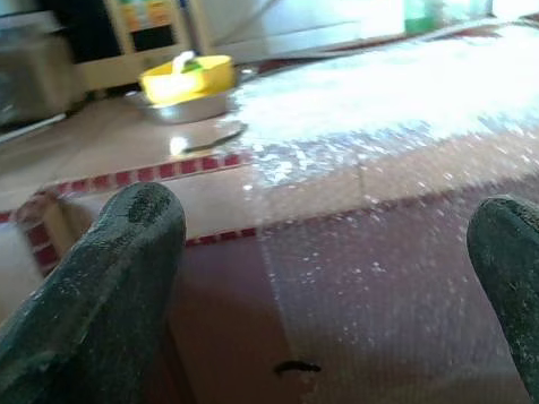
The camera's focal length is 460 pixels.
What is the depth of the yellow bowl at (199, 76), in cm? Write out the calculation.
Real span: about 11.0 cm
Edge pixels: (143, 88), (234, 70)
Apparent span = sqrt((234 - 143)^2 + (88 - 70)^2) = 93 px
Distance from the camera = focal length * real span / apparent span = 460 * 11.0 / 93 = 54.4 cm
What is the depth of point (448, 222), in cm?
45.0
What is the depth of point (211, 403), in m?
0.59
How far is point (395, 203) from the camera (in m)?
0.43
